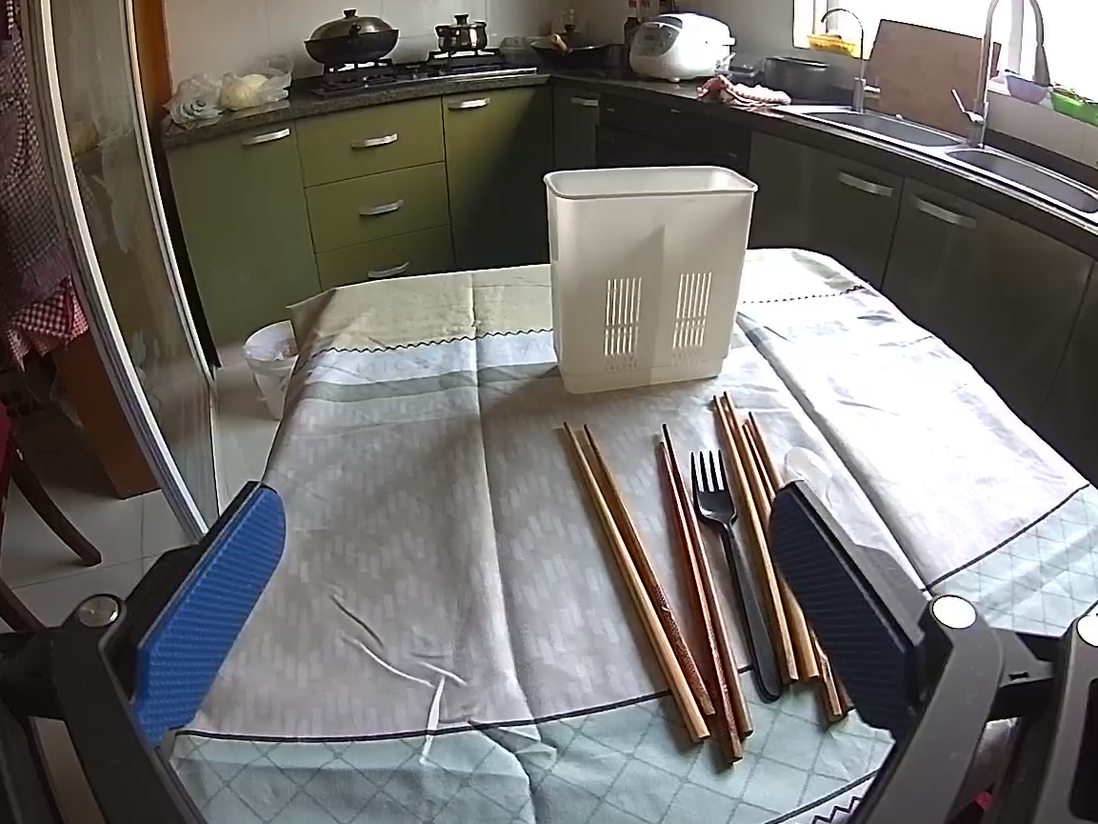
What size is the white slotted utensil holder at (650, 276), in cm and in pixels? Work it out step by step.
Physical size ≈ 16.8 cm
Edges: (649, 166), (661, 385)
Size in the image = √((661 − 649)² + (385 − 166)²) = 219 px
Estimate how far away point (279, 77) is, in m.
1.70
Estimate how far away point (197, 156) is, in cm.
144.6
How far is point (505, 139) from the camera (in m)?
1.90
